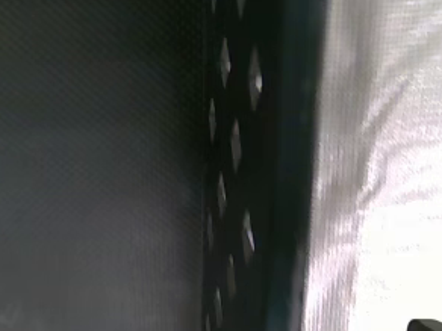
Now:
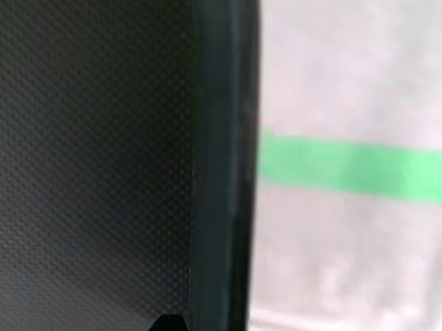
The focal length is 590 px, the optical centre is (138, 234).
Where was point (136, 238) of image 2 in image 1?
out of view
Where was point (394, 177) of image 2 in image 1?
out of view
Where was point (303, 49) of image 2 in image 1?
out of view
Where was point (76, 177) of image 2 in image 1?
out of view
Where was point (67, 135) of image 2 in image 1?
out of view
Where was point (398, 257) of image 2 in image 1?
out of view
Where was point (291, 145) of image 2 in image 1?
out of view
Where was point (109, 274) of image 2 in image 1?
out of view
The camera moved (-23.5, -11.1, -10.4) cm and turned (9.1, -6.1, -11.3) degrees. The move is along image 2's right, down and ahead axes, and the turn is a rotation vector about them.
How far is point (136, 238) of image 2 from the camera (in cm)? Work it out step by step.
Same point in image 1: out of view, so can't triangulate
Depth: about 15.5 cm
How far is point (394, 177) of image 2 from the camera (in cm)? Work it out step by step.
Same point in image 1: out of view, so can't triangulate
Depth: about 22.6 cm
